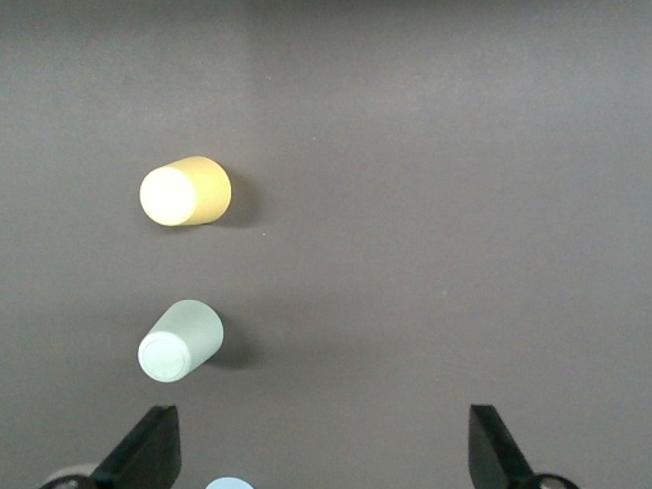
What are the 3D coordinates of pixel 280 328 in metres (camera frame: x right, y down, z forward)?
(-0.054, 0.100, 0.590)

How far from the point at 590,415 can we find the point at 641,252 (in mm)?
205

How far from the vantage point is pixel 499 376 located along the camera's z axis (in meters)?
0.578

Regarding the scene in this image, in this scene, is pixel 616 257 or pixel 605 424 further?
pixel 605 424

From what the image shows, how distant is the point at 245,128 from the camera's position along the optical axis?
550 millimetres

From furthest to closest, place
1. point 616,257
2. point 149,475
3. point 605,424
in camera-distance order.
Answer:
point 605,424, point 616,257, point 149,475

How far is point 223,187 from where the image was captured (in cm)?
55.0

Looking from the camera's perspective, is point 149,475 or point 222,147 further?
point 222,147

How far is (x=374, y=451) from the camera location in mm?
610

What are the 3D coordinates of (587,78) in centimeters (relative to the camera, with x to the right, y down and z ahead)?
(27.7, -17.6, 50.9)

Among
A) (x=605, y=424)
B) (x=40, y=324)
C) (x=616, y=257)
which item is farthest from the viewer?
(x=40, y=324)

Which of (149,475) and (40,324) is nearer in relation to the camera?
(149,475)

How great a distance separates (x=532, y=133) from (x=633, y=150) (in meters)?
0.111

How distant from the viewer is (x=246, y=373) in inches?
23.79

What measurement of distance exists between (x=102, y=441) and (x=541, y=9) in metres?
0.724

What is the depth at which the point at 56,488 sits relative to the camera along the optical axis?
0.349 ft

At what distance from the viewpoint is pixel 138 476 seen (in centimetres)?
12.5

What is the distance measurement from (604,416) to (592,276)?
177 mm

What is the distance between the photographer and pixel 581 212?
1.754 ft

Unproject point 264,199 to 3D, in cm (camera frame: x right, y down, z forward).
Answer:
(-6.9, -5.0, 56.3)

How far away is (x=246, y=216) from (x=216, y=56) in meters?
0.175

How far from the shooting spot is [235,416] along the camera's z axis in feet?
2.024

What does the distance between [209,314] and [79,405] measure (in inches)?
8.58
